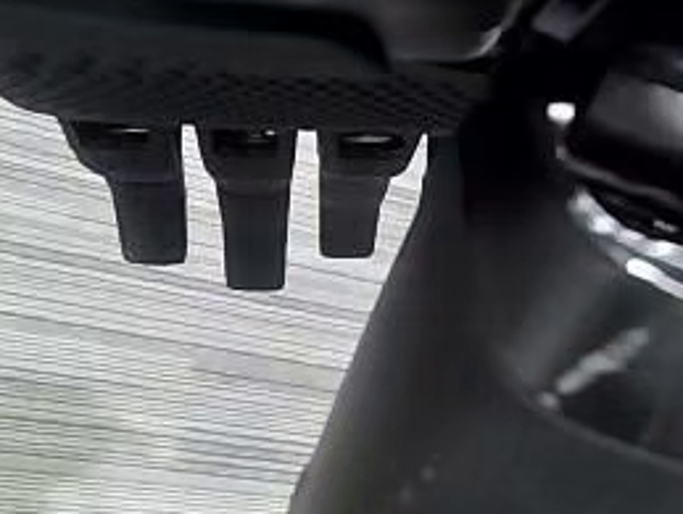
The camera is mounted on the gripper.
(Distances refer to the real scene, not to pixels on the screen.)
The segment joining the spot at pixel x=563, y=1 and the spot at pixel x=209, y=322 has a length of 57.6 cm.
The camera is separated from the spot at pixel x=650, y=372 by 6.7 cm.
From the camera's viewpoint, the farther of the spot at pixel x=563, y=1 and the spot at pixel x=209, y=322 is the spot at pixel x=209, y=322.
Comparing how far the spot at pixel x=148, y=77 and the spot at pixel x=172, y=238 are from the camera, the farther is the spot at pixel x=172, y=238.
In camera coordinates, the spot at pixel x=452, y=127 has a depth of 8.3 cm.
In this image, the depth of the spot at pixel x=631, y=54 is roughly 7.1 cm.
